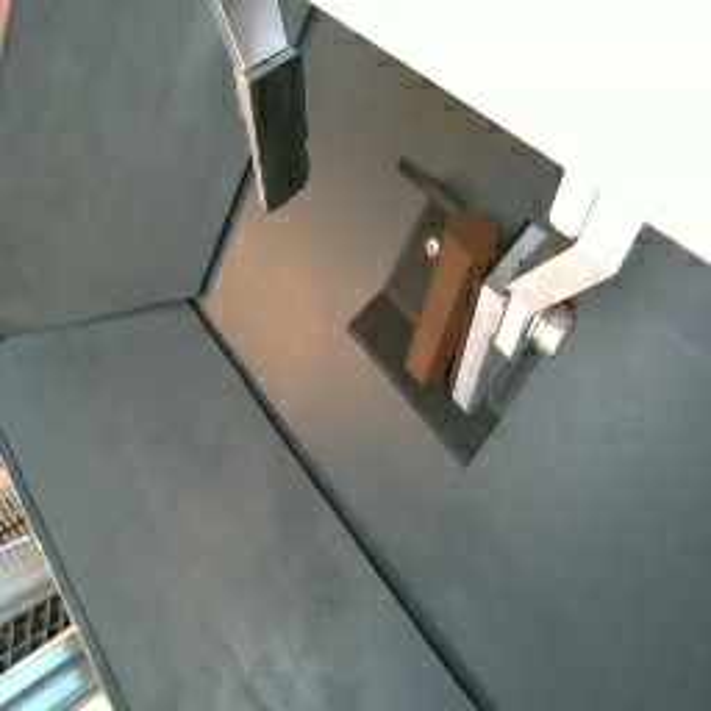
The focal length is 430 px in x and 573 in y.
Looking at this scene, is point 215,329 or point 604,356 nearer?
point 604,356

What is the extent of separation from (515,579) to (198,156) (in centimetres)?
38.9

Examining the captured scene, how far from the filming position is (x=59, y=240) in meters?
0.424

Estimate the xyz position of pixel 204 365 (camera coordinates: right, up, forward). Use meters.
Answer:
(-0.148, -0.008, 0.446)

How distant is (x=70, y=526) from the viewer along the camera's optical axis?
38.6cm

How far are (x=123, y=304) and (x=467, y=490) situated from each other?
37.6 centimetres

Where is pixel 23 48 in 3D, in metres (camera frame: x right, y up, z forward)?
(-0.266, 0.189, 0.353)

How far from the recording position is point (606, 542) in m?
0.294

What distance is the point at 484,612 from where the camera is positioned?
0.341m

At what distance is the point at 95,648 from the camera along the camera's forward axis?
1.162ft

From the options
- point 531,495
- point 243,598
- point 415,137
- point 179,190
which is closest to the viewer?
point 531,495

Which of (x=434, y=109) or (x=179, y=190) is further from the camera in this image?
(x=179, y=190)

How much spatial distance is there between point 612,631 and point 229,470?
0.320m

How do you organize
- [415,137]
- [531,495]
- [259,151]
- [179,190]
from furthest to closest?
[179,190] > [415,137] > [531,495] > [259,151]

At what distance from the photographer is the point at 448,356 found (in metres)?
0.304

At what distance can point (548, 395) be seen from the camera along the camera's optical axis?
30.6cm

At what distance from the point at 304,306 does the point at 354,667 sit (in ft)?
0.771

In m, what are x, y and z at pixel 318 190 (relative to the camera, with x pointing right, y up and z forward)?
(-0.026, 0.111, 0.386)

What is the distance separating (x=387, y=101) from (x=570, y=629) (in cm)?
33.0

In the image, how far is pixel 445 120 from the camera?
0.327 metres

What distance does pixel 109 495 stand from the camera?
39.6 centimetres

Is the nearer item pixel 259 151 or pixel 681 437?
pixel 259 151

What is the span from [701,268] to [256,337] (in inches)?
13.89
